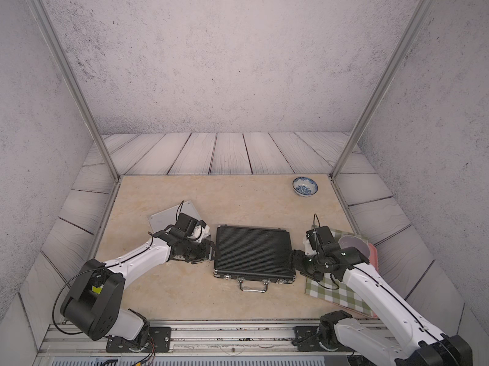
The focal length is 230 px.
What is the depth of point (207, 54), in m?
0.83
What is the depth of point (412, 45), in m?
0.77
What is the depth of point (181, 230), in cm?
69.9
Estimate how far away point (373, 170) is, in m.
0.97
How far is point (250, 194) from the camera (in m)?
1.16
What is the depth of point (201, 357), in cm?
72.2
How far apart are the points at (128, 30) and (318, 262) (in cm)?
94.7
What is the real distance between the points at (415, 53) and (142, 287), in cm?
124.4
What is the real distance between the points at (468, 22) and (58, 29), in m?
1.20
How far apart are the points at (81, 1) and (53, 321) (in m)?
0.89
